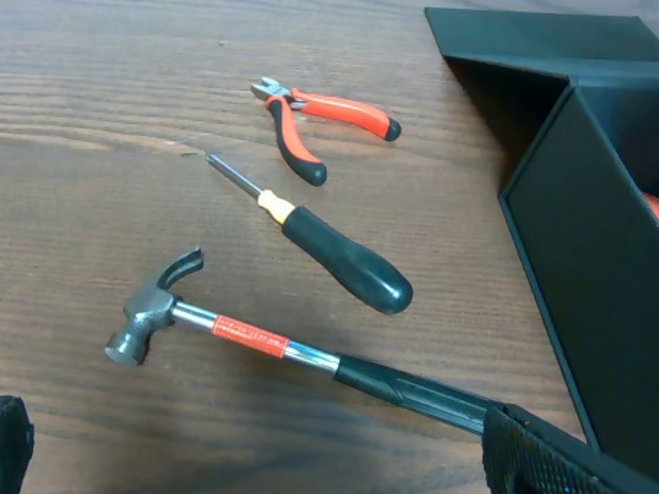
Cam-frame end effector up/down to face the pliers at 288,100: Up.
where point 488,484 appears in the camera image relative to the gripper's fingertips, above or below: Below.
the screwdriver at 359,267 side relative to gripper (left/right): Right.
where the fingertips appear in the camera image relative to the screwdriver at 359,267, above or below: Below.
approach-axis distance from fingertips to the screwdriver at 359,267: 0.14 m.
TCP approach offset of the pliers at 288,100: 0.27 m.
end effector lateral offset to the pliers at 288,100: 0.02 m to the right.
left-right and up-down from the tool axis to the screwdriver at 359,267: 0.05 m to the right and 0.03 m down.
